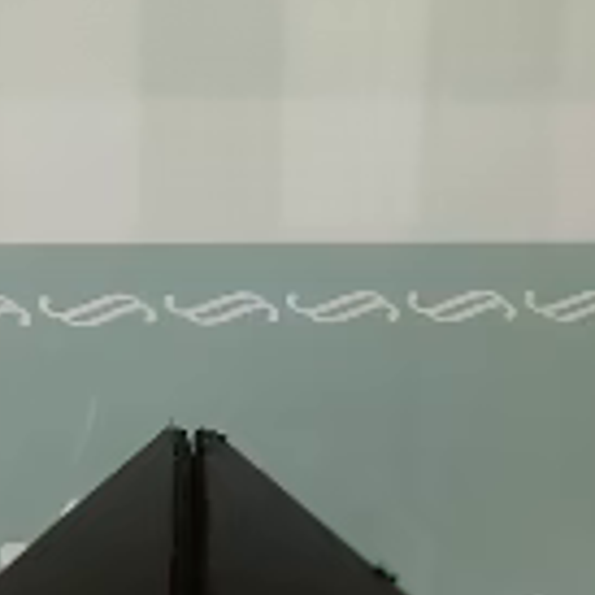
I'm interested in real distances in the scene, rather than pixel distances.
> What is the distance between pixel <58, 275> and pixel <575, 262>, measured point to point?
Estimated: 15.0 cm.
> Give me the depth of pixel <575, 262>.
It's 31.4 cm away.
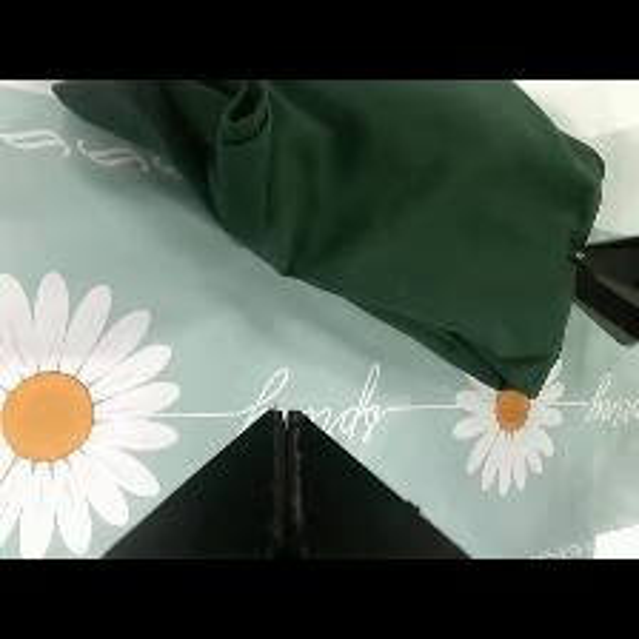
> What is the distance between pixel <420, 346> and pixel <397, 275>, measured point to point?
Estimated: 6.0 cm.
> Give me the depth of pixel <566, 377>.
It's 50.6 cm away.
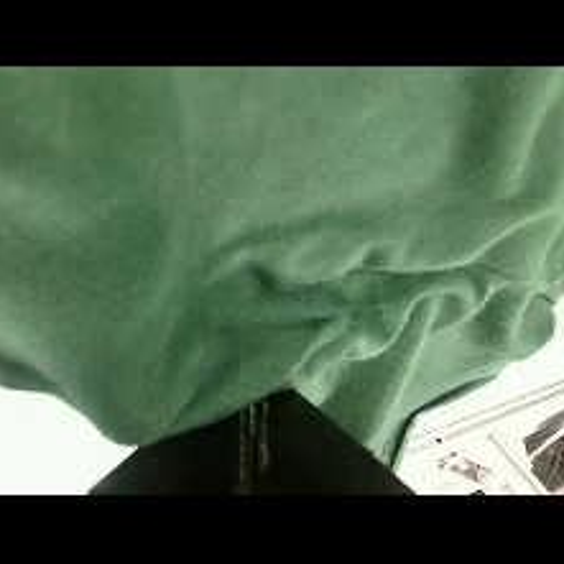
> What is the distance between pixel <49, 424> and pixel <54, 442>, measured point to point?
Estimated: 0.9 cm.
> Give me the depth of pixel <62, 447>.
It's 15.5 cm away.
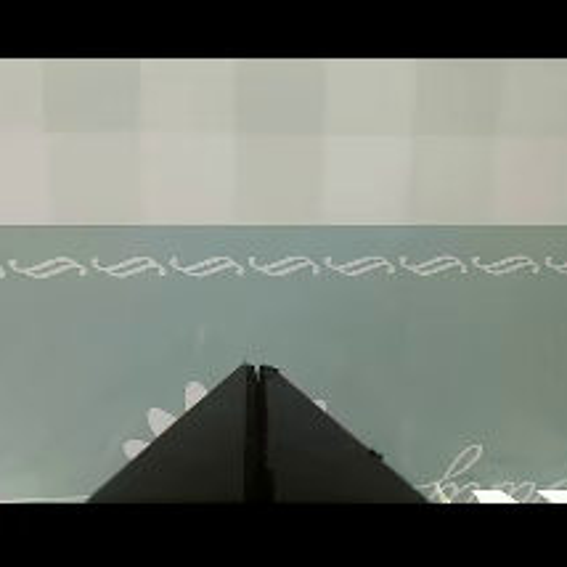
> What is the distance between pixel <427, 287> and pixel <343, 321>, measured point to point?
Estimated: 4.3 cm.
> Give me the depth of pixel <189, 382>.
It's 30.0 cm away.
